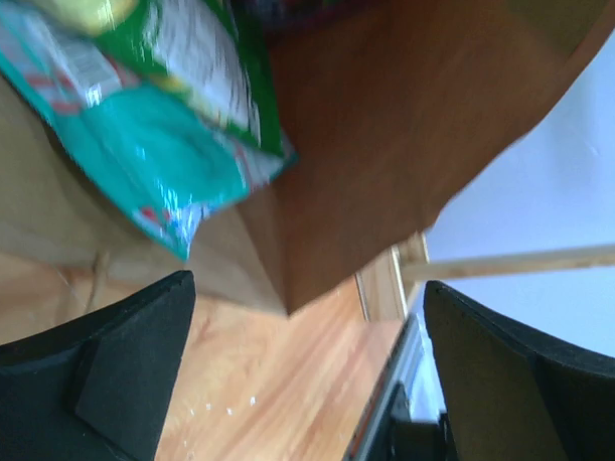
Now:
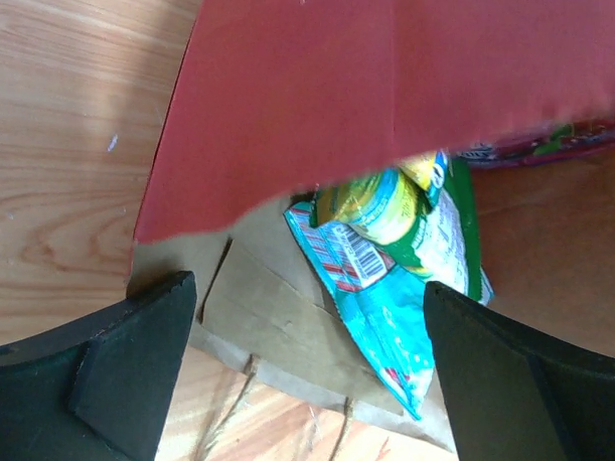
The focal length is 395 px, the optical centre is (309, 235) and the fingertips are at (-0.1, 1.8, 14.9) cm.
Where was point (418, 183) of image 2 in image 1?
out of view
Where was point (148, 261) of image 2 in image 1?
out of view
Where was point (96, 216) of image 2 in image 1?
out of view
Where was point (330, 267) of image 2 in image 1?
[36, 78]
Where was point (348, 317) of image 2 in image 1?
[77, 147]
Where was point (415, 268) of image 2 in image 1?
[162, 79]
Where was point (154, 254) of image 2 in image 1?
out of view
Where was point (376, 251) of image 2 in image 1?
[102, 56]
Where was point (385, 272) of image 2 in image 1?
[119, 87]
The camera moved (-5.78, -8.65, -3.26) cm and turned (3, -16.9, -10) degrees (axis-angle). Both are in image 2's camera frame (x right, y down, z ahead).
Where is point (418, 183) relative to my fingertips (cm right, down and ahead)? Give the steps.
In image 1: out of view, so can't triangulate
Depth by eye ~ 20.6 cm
Right of the camera = (x - centre x) * depth / focal length = (418 - 309) * 20.6 / 395 = 5.7 cm
Down from the camera = (y - centre y) * depth / focal length = (183 - 235) * 20.6 / 395 = -2.7 cm
From the fingertips = (right, down, depth) - fingertips = (5.7, -2.7, 20.6) - (-0.1, 1.8, 14.9) = (5.8, -4.5, 5.7) cm
Is that point where the fingertips would close? no
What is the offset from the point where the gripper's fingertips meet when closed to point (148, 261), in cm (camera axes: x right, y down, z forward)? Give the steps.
In image 1: out of view, so can't triangulate
Depth by eye ~ 14.4 cm
Right of the camera = (x - centre x) * depth / focal length = (148 - 309) * 14.4 / 395 = -5.9 cm
Down from the camera = (y - centre y) * depth / focal length = (261 - 235) * 14.4 / 395 = 0.9 cm
From the fingertips = (right, down, depth) - fingertips = (-5.9, 0.9, 14.4) - (-0.1, 1.8, 14.9) = (-5.8, -0.9, -0.5) cm
Is that point where the fingertips would close? no
